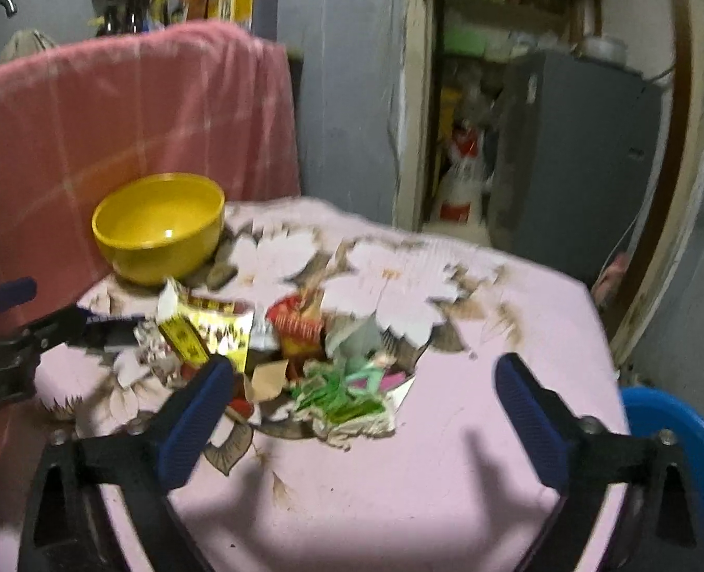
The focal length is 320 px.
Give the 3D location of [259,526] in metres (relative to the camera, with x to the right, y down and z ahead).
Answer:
(-0.043, 0.111, 0.112)

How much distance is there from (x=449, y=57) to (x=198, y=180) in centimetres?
159.3

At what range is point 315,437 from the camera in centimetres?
15.8

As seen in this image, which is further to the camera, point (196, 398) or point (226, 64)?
point (226, 64)

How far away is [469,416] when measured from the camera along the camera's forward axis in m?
0.156

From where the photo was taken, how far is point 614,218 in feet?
2.659

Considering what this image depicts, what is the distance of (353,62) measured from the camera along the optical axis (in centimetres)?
51.5

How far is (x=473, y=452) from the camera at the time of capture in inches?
5.46

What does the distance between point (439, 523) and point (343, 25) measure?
71.5 cm

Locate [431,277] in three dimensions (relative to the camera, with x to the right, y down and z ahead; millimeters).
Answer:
(61, -6, 240)

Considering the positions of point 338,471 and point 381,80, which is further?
point 381,80

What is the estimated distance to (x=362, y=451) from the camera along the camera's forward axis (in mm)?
149

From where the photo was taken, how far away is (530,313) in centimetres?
20.9

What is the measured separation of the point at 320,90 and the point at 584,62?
79.7cm

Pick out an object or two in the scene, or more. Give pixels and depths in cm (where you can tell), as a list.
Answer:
- pink flowered tablecloth (419,485): 12.9 cm
- blue bin (689,459)

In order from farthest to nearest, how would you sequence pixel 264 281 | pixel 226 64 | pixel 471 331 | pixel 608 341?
1. pixel 608 341
2. pixel 226 64
3. pixel 264 281
4. pixel 471 331

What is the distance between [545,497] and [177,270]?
30.6 centimetres

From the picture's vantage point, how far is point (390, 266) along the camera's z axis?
0.251m
